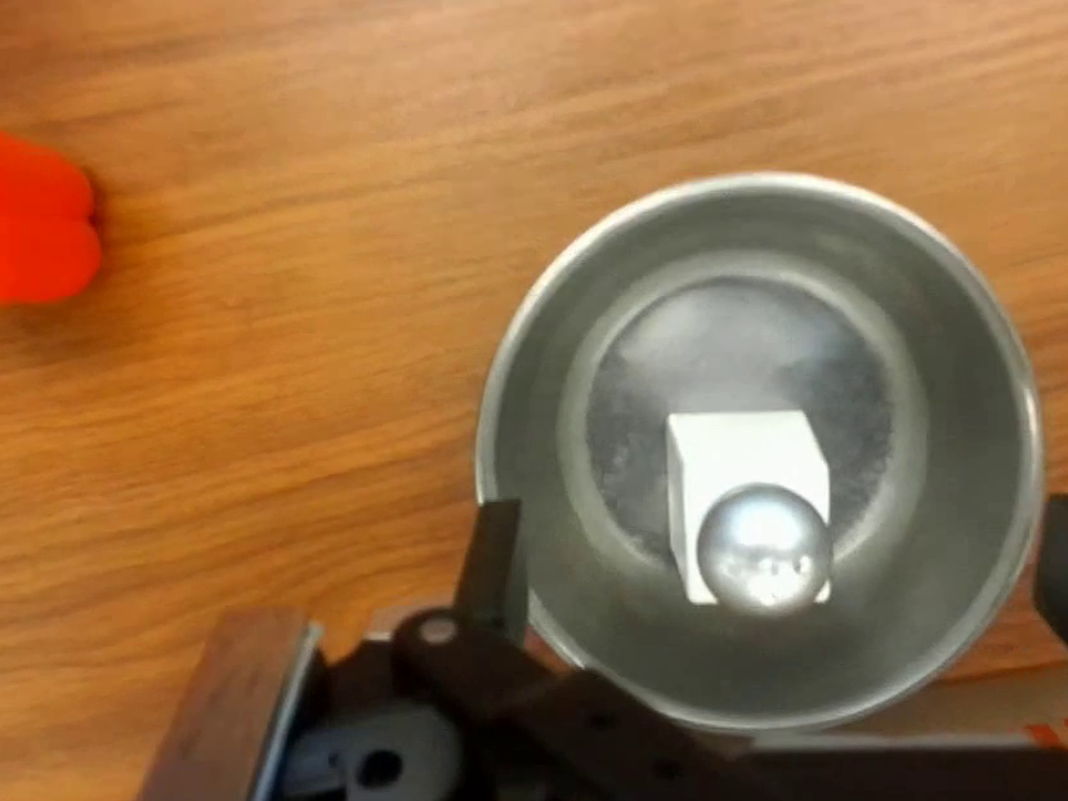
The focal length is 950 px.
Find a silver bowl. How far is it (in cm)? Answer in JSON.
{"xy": [763, 292], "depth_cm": 24.1}
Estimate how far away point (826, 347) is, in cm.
24.2
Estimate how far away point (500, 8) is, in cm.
23.7
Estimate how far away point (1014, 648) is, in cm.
25.5
